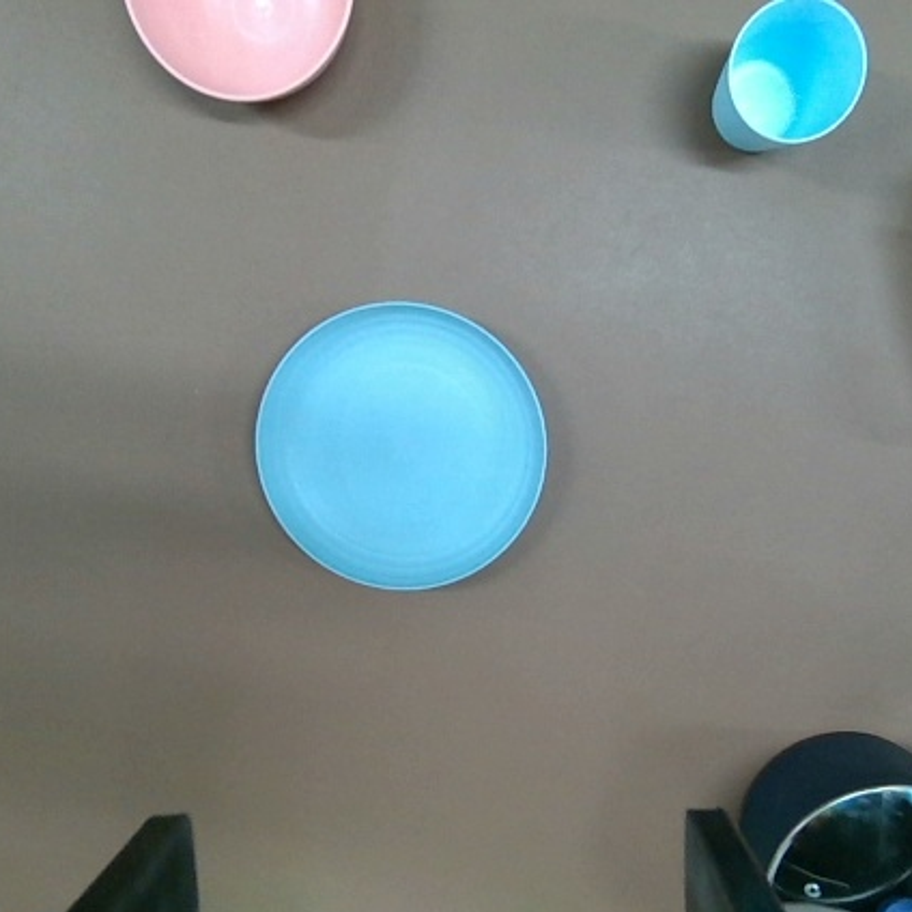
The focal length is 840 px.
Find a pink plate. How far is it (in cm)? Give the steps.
Location: (231, 48)
Edge pixels: (149, 50), (336, 50)
Size in pixels = 336 − 149 = 187 px
Physical size ≈ 11.2 cm
Distance = focal length × physical size ÷ size in pixels = 840 × 11.2 ÷ 187 = 50.3 cm
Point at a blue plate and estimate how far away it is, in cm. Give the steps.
Location: (399, 442)
Edge pixels: (257, 445), (545, 445)
Size in pixels = 545 − 257 = 288 px
Physical size ≈ 20.1 cm
Distance = focal length × physical size ÷ size in pixels = 840 × 20.1 ÷ 288 = 58.6 cm
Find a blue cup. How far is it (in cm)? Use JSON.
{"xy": [790, 84], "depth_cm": 53.1}
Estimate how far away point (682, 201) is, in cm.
55.0
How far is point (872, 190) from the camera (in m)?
0.547
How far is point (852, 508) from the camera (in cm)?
59.7
